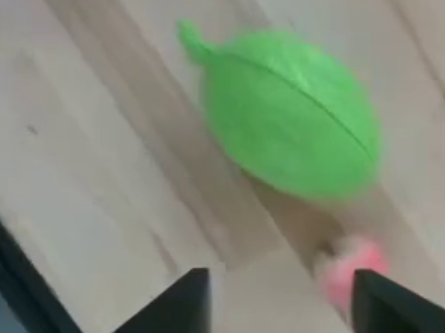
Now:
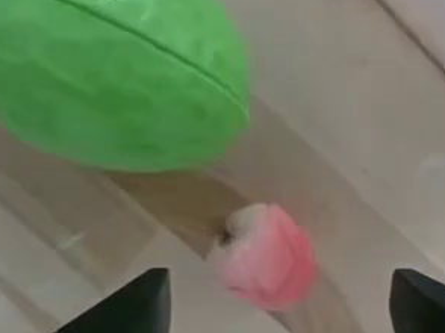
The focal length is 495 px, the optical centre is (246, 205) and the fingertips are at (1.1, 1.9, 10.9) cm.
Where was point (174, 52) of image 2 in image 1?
[351, 133]
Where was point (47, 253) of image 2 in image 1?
[198, 234]
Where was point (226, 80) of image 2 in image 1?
[372, 154]
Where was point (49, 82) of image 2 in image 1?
[278, 136]
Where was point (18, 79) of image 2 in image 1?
[262, 131]
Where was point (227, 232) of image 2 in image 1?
[333, 250]
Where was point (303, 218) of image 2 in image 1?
[386, 252]
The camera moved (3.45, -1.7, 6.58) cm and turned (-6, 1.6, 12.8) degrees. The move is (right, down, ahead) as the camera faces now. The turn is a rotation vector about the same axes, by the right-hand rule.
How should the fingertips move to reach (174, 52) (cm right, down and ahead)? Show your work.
Same point in image 1: (351, 133)
Lens distortion: small
Without the rotation = (351, 133) rotated by (6, -1.6, -12.8) degrees = (314, 59)
Disparity in x = 314 - 174 = 140 px
Pixels from centre = 314 - 246 = 68 px
Depth = (focal length * move right - pixels from centre * move ahead) / disparity = (495 * 3.45 - 68 * 6.58) / 140 = (1707.75 - 447.44) / 140 = 1260.31 / 140 = 9.0 cm
Right of the camera = (x - centre x) * depth / focal length = (174 - 246) * 9.0 / 495 = -1.3 cm
Down from the camera = (y - centre y) * depth / focal length = (52 - 205) * 9.0 / 495 = -2.8 cm
Offset = (right, down, depth) - fingertips = (-1.3, -2.8, 9.0) - (1.1, 1.9, 10.9) = (-2.4, -4.7, -1.9) cm
Would the fingertips close on that exact spot? no
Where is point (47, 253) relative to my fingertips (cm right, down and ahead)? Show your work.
Same point in image 1: (198, 234)
Lens distortion: small
Without the rotation = (198, 234) rotated by (6, -1.6, -12.8) degrees = (186, 194)
Disparity in x = 186 - 47 = 139 px
Pixels from centre = 186 - 246 = -60 px
Depth = (focal length * move right - pixels from centre * move ahead) / disparity = (495 * 3.45 - (-60) * 6.58) / 139 = (1707.75 - (-394.8)) / 139 = 2102.55 / 139 = 15.1 cm
Right of the camera = (x - centre x) * depth / focal length = (47 - 246) * 15.1 / 495 = -6.1 cm
Down from the camera = (y - centre y) * depth / focal length = (253 - 205) * 15.1 / 495 = 1.5 cm
Offset = (right, down, depth) - fingertips = (-6.1, 1.5, 15.1) - (1.1, 1.9, 10.9) = (-7.2, -0.4, 4.2) cm
Would the fingertips close on that exact spot? no
